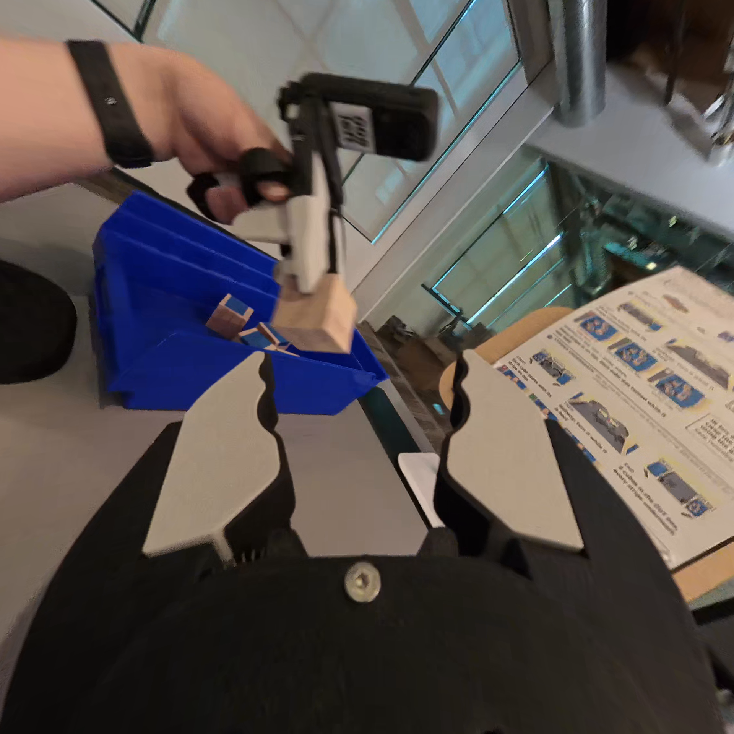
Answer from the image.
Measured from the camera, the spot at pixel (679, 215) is 223.3 centimetres away.
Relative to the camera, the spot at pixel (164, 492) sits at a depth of 6.8 centimetres.
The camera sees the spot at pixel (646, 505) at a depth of 33.0 centimetres.
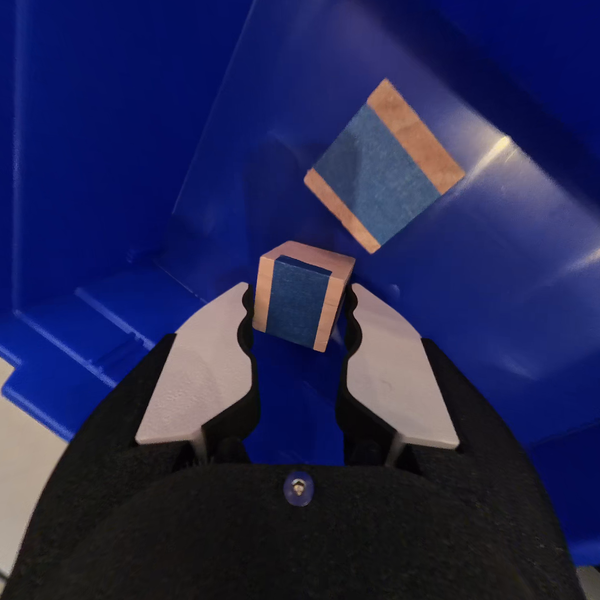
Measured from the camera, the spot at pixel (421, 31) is 10.1 centimetres away.
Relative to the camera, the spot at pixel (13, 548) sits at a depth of 146.4 centimetres.
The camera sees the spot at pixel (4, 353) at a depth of 11.4 centimetres.
